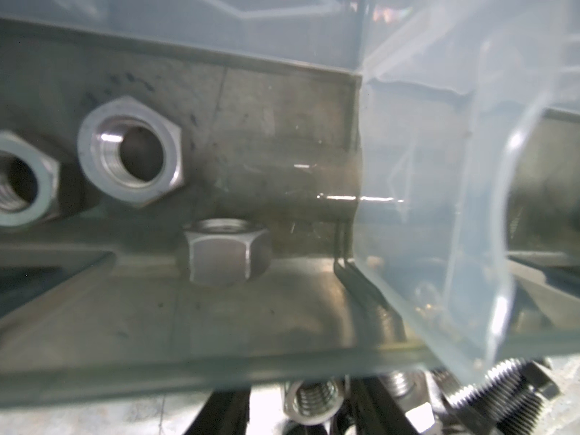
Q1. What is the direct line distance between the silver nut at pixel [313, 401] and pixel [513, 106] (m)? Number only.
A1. 0.105

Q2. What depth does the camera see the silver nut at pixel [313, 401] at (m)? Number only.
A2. 0.094

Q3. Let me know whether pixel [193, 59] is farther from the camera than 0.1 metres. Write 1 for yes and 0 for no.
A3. 0

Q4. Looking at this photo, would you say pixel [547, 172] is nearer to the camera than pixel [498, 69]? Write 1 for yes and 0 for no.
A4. 0

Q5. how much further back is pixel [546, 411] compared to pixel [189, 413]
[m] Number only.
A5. 0.034

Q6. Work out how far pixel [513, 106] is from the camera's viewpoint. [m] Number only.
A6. 0.031

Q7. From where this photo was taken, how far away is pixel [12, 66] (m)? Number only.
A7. 0.068

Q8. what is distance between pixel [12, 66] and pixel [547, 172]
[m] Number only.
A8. 0.186

